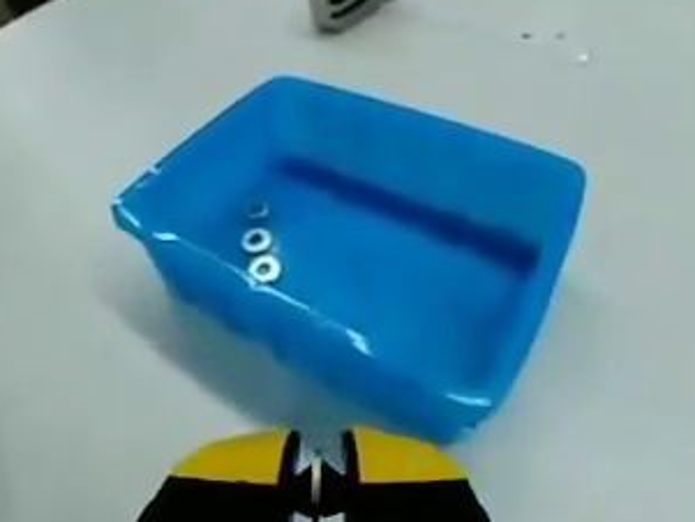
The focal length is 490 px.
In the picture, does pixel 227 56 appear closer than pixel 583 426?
No

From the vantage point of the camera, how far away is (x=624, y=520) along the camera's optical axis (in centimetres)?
14.4

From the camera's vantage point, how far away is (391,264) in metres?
0.23

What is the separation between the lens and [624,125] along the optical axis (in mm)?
292

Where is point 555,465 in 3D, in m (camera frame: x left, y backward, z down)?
(-0.079, -0.164, 0.080)

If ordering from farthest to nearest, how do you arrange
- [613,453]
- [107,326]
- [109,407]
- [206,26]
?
[206,26] → [107,326] → [109,407] → [613,453]

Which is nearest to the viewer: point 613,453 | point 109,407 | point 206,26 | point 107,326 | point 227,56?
point 613,453

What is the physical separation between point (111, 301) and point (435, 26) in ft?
1.14

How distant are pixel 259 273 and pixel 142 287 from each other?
60 mm

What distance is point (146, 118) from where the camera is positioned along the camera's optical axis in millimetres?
324

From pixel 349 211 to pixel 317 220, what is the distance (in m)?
0.02

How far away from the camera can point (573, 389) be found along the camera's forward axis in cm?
18.3

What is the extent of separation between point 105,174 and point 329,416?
214 millimetres

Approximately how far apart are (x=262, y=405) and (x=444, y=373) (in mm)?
73

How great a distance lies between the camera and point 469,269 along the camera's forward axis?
0.22 metres

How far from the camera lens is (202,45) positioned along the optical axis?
1.303 ft

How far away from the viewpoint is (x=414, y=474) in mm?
89

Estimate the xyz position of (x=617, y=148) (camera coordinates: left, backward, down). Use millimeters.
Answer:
(-176, -276, -66)

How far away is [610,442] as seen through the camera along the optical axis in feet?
0.54

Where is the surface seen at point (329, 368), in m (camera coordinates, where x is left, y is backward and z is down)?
(0.006, -0.177, 0.040)

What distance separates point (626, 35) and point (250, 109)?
1.257 ft

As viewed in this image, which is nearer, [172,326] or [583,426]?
[583,426]

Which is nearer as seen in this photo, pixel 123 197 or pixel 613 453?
pixel 613 453
